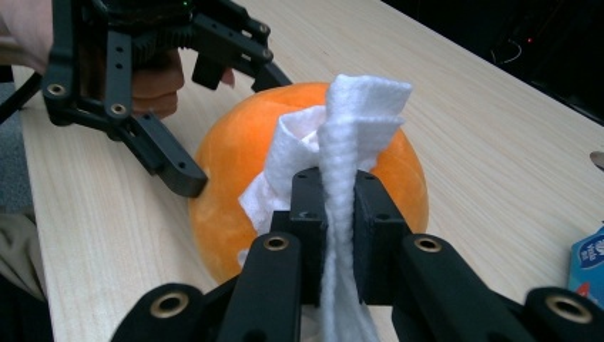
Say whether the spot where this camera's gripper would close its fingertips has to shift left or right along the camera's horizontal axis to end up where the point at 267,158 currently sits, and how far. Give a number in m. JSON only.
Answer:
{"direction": "left", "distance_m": 0.020}

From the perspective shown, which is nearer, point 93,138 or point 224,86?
point 93,138

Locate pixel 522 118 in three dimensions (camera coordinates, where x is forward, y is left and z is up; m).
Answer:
(0.390, -0.279, 0.066)

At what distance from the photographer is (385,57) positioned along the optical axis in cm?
45.0

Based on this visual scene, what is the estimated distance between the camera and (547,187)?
30.5cm

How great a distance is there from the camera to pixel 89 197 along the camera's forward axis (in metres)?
0.223

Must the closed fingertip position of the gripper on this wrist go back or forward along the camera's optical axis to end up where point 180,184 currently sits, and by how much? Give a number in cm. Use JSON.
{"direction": "forward", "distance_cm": 2.3}

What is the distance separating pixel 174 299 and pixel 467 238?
0.248m

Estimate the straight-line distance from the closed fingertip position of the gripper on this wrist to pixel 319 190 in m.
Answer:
0.027

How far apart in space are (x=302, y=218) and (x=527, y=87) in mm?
526

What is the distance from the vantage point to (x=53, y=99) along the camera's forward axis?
0.418ft

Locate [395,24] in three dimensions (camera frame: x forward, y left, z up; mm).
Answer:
(549, -167, 260)

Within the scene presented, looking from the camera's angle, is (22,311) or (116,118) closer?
(116,118)

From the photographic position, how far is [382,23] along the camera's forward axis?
54.4 cm

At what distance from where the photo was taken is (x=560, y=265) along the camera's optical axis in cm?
24.1

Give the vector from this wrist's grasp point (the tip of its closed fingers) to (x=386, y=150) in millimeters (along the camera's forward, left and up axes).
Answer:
(12, -25, 15)

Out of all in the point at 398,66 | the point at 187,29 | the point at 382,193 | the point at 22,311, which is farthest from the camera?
the point at 398,66

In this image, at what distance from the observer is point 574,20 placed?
4.060 ft

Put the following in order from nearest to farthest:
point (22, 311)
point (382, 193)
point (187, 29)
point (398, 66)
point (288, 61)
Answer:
point (382, 193) < point (187, 29) < point (22, 311) < point (288, 61) < point (398, 66)

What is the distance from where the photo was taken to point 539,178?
12.28 inches

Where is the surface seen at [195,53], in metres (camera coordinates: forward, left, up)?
(0.381, 0.131, 0.145)

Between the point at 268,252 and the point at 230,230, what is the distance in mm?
57

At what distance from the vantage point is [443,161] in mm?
308

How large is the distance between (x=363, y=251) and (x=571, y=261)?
24.9 centimetres

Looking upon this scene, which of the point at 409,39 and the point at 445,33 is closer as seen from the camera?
the point at 409,39

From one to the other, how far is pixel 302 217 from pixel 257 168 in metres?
0.042

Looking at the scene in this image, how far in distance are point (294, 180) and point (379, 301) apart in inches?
1.56
